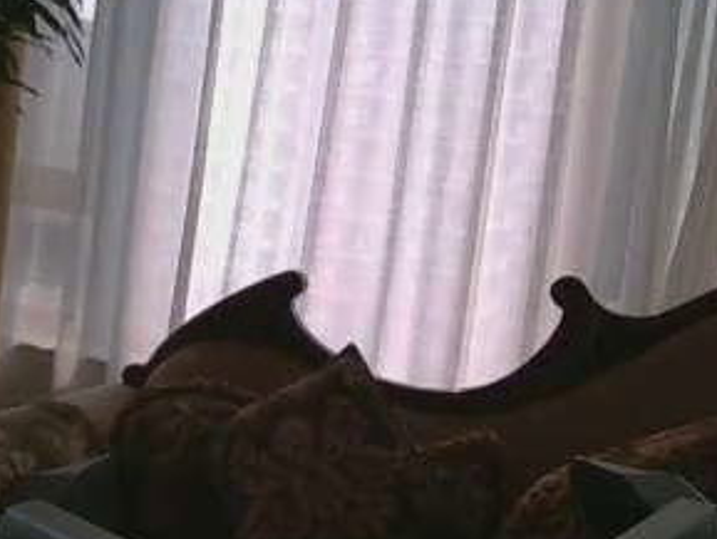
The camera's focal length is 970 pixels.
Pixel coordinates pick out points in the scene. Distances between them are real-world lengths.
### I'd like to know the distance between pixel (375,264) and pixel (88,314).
0.89m

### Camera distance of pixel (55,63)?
2.86m

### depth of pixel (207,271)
2.72m

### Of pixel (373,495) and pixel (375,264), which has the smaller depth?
pixel (373,495)

